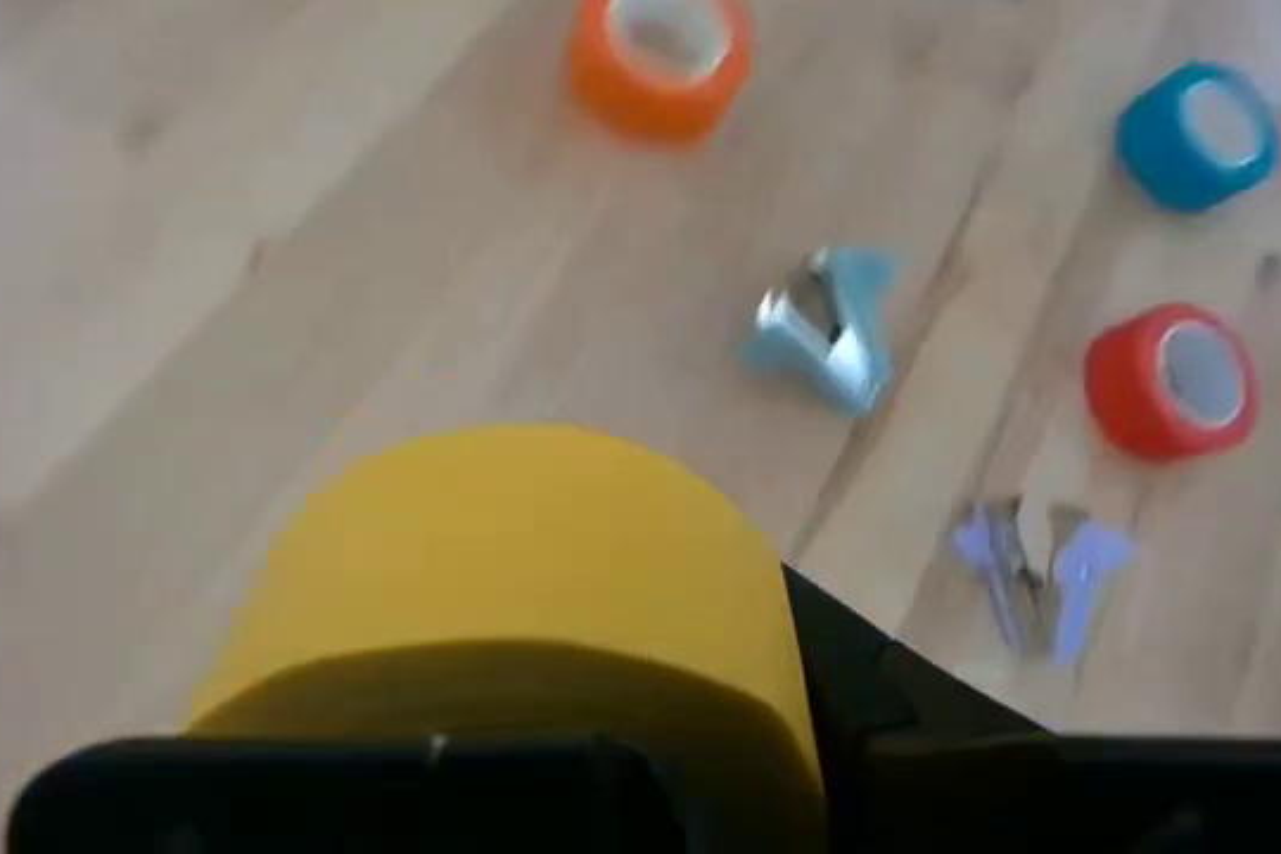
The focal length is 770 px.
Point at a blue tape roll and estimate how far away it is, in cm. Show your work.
Pixel: (1196, 131)
Opposite edges: (1139, 182), (1260, 95)
Size in the image = sqrt((1260 - 1139)^2 + (182 - 95)^2) = 149 px
Real size ≈ 6.5 cm
Distance from the camera = focal length * real size / size in the image = 770 * 6.5 / 149 = 33.6 cm
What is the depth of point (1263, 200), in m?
0.365
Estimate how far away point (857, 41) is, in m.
0.314
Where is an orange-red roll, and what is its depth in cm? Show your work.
Pixel: (1170, 378)
Opposite edges: (1087, 398), (1252, 365)
Size in the image = sqrt((1252 - 1087)^2 + (398 - 365)^2) = 168 px
Real size ≈ 6.5 cm
Distance from the camera = focal length * real size / size in the image = 770 * 6.5 / 168 = 29.8 cm
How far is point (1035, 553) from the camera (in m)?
0.273
